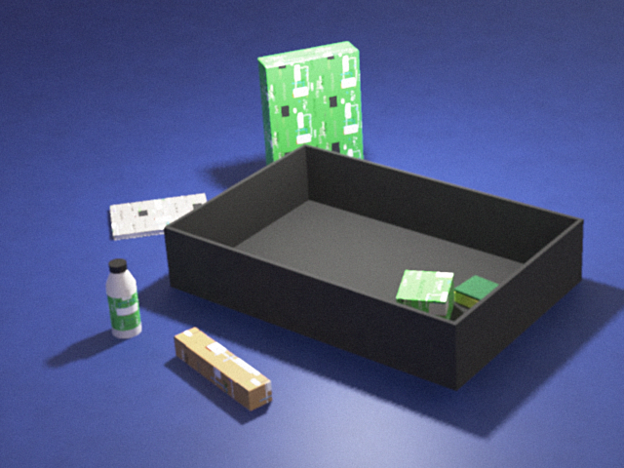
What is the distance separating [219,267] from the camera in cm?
245.4

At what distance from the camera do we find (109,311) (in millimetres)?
2408

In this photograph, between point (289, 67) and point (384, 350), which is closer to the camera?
point (384, 350)

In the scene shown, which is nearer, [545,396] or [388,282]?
[545,396]

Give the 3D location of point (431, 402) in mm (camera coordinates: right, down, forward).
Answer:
(182, 257, 2203)

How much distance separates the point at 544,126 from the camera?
3.071 m

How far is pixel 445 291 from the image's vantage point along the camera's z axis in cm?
236.9

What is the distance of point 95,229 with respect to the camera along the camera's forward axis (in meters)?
2.772

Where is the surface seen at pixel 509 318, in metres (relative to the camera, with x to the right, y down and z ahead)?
(0.316, 0.135, 2.308)

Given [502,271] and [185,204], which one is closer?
[502,271]

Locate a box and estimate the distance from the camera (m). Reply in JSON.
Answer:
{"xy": [311, 100], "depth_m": 2.744}

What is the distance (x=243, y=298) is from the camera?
8.038 feet

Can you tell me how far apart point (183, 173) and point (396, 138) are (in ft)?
1.501

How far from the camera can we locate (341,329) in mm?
2328

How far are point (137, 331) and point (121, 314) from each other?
48 mm

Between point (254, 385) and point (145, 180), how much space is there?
0.857 metres

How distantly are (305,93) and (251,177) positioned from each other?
0.206 metres

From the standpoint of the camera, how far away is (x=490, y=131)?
3065 mm
